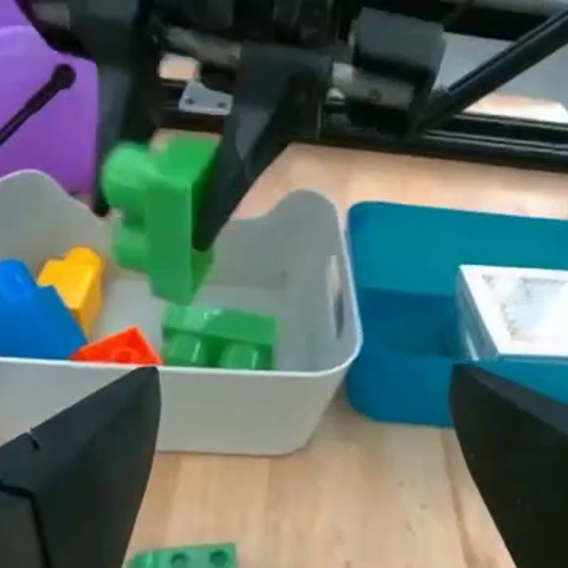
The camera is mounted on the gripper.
Please say if the yellow block at (74, 273) is on the left or right of the tool. Reply in plain English.

Left, judging by the image.

How far do I need to slide sideways to line up with the white bin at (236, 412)? Reply in plain English.

Estimate: 1.8 cm to the left.

What forward distance along the gripper's axis separates the fingertips from the white bin? Reply in plain English.

Roughly 10.3 cm ahead of the tips.

From the tips of the fingers, how far forward along the approach axis is the yellow block at (74, 273)? Reply in plain English.

Approximately 19.7 cm.

